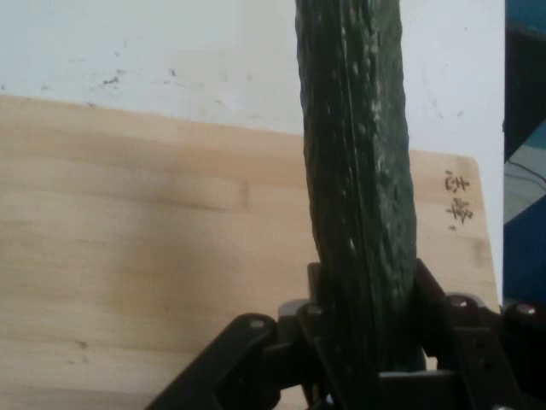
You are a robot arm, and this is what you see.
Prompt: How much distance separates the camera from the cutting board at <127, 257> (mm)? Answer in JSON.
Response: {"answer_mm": 323}

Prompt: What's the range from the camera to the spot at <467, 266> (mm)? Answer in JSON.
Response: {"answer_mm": 356}

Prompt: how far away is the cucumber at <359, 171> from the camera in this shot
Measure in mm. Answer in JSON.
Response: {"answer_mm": 148}

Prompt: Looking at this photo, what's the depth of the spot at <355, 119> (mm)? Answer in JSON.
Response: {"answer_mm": 147}

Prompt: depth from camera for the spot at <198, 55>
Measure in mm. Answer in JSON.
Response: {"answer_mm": 426}

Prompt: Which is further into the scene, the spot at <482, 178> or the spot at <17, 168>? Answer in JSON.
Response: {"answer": "spot at <482, 178>"}

